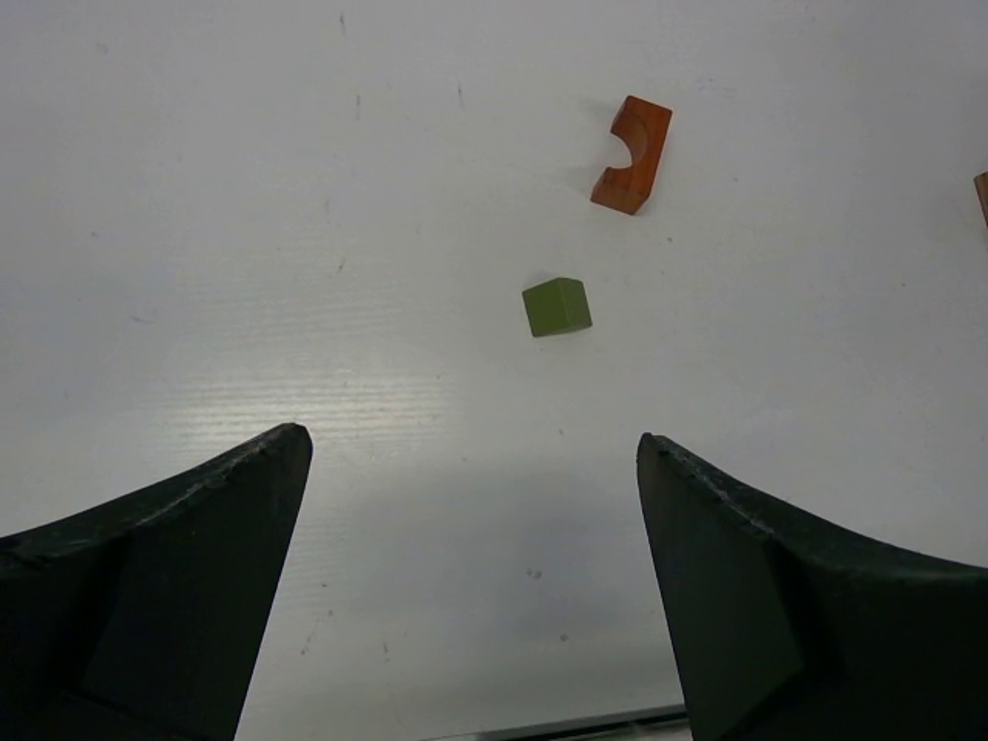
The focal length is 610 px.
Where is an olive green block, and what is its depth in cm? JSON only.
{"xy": [554, 307], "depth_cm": 35.6}
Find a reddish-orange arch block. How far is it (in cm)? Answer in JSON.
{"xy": [635, 155], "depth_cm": 38.2}
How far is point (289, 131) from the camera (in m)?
0.36
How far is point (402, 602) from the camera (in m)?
0.34
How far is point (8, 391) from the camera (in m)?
0.33
